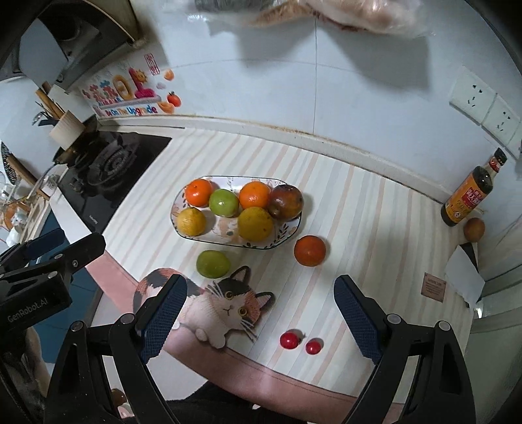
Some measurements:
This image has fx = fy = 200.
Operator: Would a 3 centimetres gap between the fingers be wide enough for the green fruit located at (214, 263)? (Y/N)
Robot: N
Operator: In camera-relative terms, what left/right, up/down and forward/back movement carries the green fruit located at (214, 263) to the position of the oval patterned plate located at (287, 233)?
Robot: right: 12.7 centimetres / up: 4.9 centimetres / forward: 3.2 centimetres
